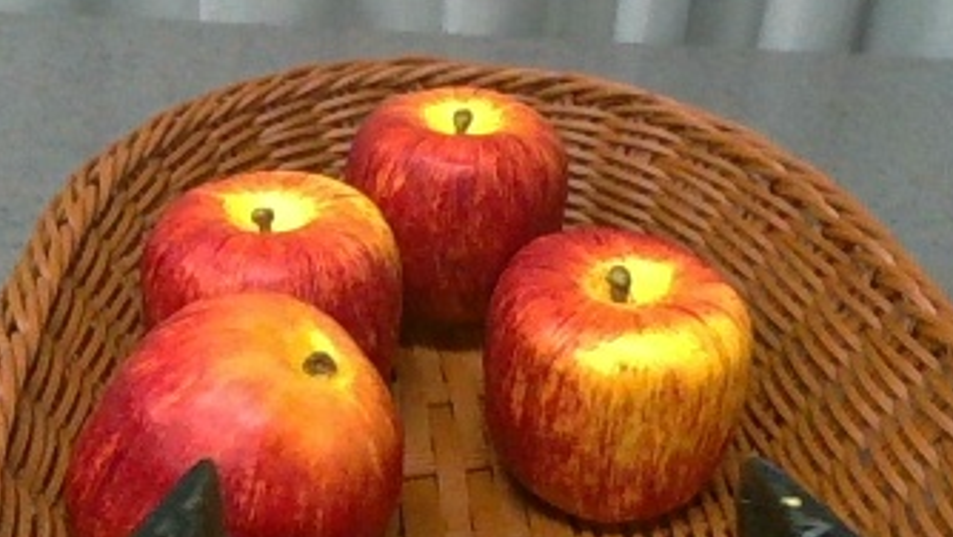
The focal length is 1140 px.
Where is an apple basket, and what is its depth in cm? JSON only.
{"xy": [928, 389], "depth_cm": 28.1}
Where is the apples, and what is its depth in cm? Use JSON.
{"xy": [614, 369], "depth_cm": 27.0}
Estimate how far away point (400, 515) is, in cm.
30.3
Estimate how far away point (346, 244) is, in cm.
29.8
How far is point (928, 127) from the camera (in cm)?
56.5
